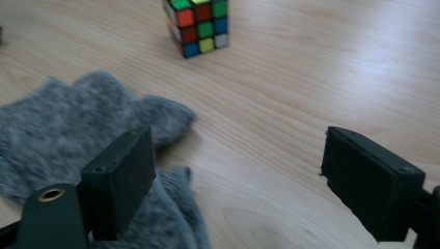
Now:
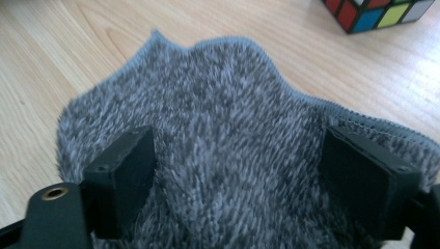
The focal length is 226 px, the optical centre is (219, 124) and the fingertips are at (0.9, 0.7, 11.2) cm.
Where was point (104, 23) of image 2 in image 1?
[20, 73]
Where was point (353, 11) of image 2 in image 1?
[180, 45]
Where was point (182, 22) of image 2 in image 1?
[78, 65]
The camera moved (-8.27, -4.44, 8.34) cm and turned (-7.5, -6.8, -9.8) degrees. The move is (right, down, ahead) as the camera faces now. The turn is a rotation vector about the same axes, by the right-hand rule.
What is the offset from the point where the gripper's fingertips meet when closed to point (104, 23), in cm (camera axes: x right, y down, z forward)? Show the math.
Same point in image 1: (20, 73)
Lens distortion: small
With the camera's turn undone = (20, 73) rotated by (7.5, 6.8, 9.8) degrees = (69, 17)
Shift in x = 69 − 104 = -35 px
Pixels from centre = 69 − 219 = -150 px
Depth = (focal length × move right − pixels from centre × move ahead) / shift = (226 × (-8.27) − (-150) × 8.34) / (-35) = (-1869.02 − (-1251)) / (-35) = -618.02 / (-35) = 17.7 cm
Right of the camera = (x − centre x) × depth / focal length = (104 − 219) × 17.7 / 226 = -9.0 cm
Down from the camera = (y − centre y) × depth / focal length = (23 − 124) × 17.7 / 226 = -7.9 cm
From the fingertips = (right, down, depth) − fingertips = (-9.0, -7.9, 17.7) − (0.9, 0.7, 11.2) = (-9.9, -8.6, 6.5) cm
Between the fingers? no
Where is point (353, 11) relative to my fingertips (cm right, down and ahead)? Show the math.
Same point in image 1: (180, 45)
Lens distortion: small
With the camera's turn undone = (180, 45) rotated by (7.5, 6.8, 9.8) degrees = (223, 8)
Shift in x = 223 − 353 = -130 px
Pixels from centre = 223 − 219 = 4 px
Depth = (focal length × move right − pixels from centre × move ahead) / shift = (226 × (-8.27) − 4 × 8.34) / (-130) = (-1869.02 − 33.36) / (-130) = -1902.38 / (-130) = 14.6 cm
Right of the camera = (x − centre x) × depth / focal length = (353 − 219) × 14.6 / 226 = 8.7 cm
Down from the camera = (y − centre y) × depth / focal length = (11 − 124) × 14.6 / 226 = -7.3 cm
From the fingertips = (right, down, depth) − fingertips = (8.7, -7.3, 14.6) − (0.9, 0.7, 11.2) = (7.8, -8.0, 3.4) cm
Between the fingers? no
